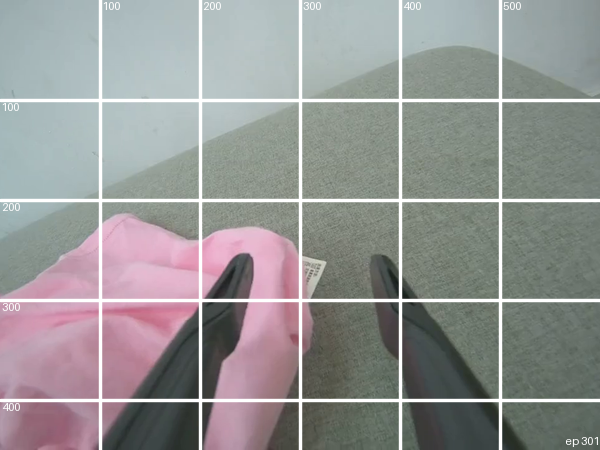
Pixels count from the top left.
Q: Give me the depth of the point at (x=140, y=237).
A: Its depth is about 249 mm.
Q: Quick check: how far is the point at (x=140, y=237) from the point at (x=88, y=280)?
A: That's roughly 47 mm.
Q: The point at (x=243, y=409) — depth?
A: 133 mm.
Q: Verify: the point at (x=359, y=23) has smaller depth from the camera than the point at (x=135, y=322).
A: no
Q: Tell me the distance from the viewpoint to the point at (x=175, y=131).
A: Estimated at 504 mm.
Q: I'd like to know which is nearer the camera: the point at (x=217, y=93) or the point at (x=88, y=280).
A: The point at (x=88, y=280), it seems.
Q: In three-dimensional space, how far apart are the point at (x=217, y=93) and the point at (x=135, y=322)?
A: My estimate is 397 mm.
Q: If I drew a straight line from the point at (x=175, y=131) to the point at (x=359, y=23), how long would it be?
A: Just about 328 mm.
